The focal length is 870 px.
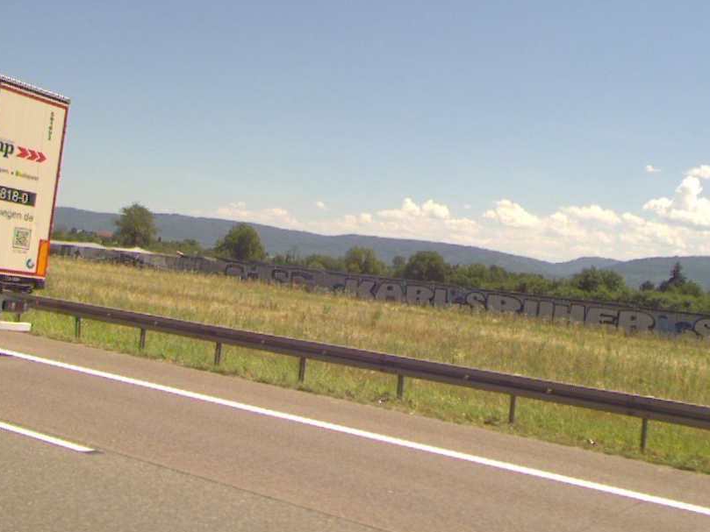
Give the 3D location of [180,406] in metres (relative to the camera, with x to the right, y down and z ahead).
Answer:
(-2.15, 1.68, 10.63)

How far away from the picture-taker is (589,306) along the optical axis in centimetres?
5771

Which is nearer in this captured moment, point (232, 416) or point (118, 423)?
point (118, 423)

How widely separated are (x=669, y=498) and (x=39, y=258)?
882cm

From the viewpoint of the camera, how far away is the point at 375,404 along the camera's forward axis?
13504mm

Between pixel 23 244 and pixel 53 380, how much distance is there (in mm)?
2048

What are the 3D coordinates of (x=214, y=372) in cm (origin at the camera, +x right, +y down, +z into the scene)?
(-247, 182, 1522)

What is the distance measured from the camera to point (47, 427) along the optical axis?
7.97 meters

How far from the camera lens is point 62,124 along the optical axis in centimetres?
1249

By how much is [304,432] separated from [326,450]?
1.13 metres

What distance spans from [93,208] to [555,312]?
49.2 m

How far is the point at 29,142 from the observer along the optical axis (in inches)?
474

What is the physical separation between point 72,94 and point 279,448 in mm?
6697

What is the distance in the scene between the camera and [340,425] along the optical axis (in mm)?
10665

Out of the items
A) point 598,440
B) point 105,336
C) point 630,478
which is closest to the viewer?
point 630,478

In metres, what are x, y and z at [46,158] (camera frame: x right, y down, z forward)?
(-4.35, -1.45, 12.25)

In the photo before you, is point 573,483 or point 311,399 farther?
point 311,399

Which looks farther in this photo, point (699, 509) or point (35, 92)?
point (35, 92)

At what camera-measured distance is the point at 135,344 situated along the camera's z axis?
19.9 m

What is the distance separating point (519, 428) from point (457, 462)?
13.8 ft

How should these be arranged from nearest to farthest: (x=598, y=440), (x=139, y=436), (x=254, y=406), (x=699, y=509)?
1. (x=139, y=436)
2. (x=699, y=509)
3. (x=254, y=406)
4. (x=598, y=440)

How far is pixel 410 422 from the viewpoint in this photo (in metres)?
12.0

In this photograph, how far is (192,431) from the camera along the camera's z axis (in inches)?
350
